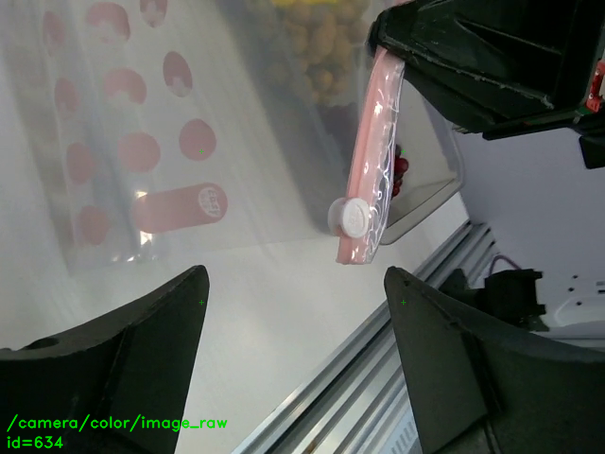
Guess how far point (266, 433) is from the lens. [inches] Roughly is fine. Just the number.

13

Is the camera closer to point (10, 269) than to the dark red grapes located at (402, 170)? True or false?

True

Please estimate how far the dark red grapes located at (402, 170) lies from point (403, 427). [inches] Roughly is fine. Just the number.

13

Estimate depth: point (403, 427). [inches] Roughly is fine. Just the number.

18

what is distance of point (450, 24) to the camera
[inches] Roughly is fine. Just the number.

6

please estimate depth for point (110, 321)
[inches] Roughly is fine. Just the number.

4

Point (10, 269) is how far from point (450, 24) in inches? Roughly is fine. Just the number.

11

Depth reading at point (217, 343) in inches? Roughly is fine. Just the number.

13

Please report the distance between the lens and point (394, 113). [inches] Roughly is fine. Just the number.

6

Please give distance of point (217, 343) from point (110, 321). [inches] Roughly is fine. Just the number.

10

